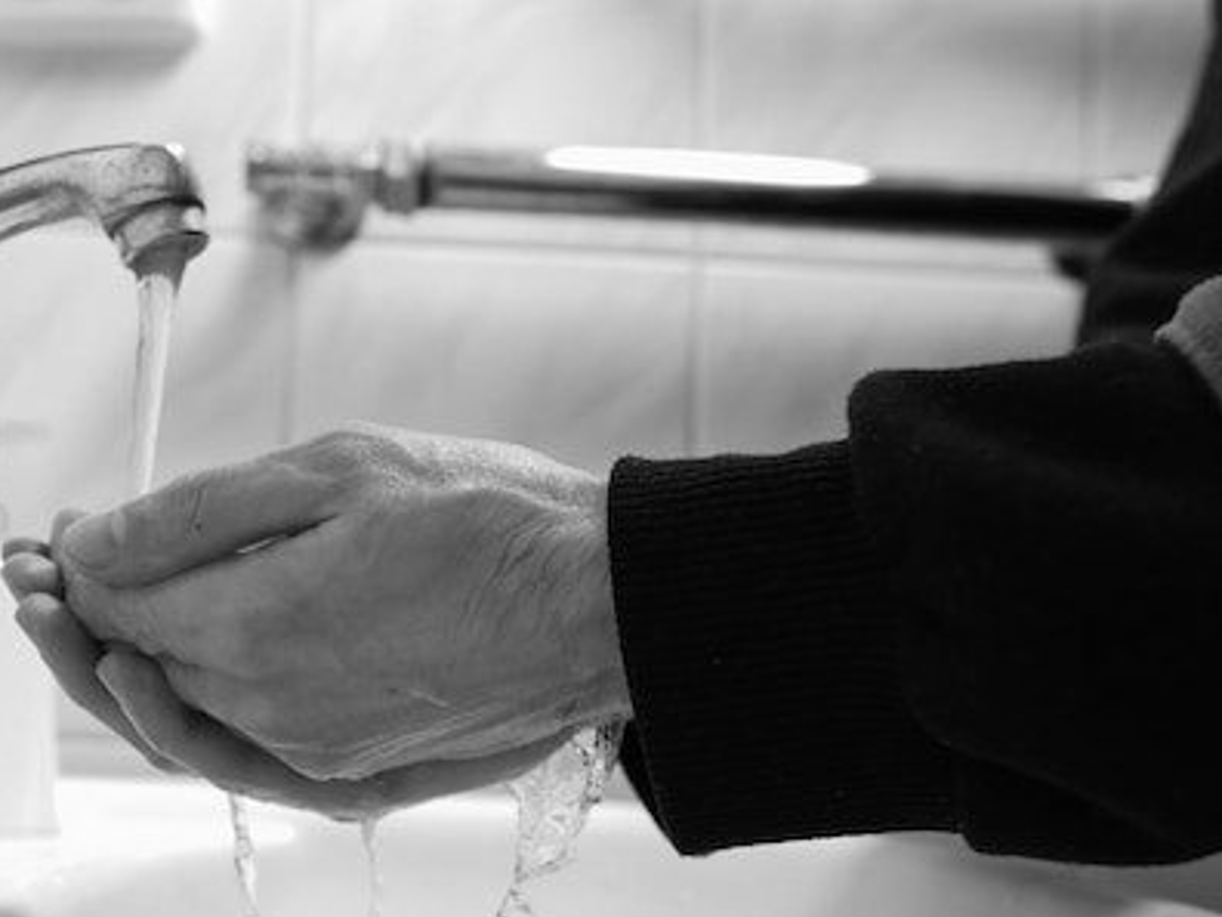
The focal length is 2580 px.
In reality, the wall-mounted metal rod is 1.2 inches wide.
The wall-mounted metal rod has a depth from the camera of 44.8 inches.
